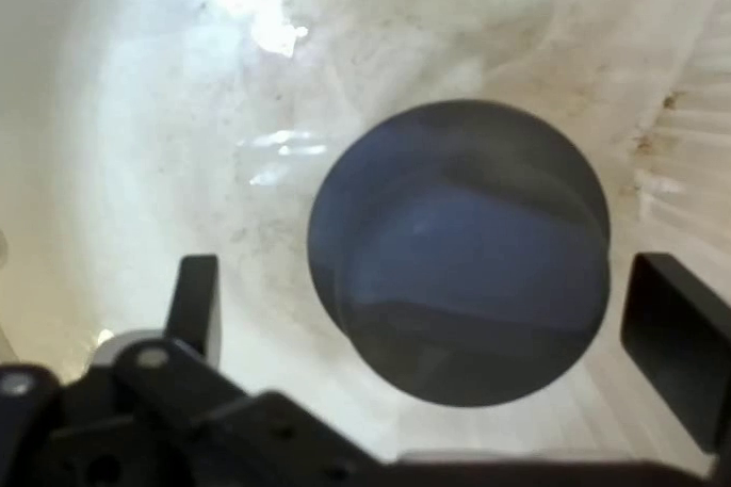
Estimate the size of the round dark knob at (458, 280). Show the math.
Physical size ≈ 6.3 cm
Endpoints: (458, 100), (458, 406)
Apparent size = 406 - 100 = 306 px
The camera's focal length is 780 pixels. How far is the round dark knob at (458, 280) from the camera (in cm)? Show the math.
Depth = focal length × physical size / apparent size = 780 × 6.3 / 306 = 16.1 cm
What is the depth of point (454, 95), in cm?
25.7
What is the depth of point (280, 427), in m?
0.093
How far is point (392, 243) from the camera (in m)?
0.150
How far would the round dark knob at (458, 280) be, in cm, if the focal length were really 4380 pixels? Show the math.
Depth = focal length × physical size / apparent size = 4380 × 6.3 / 306 = 90.2 cm
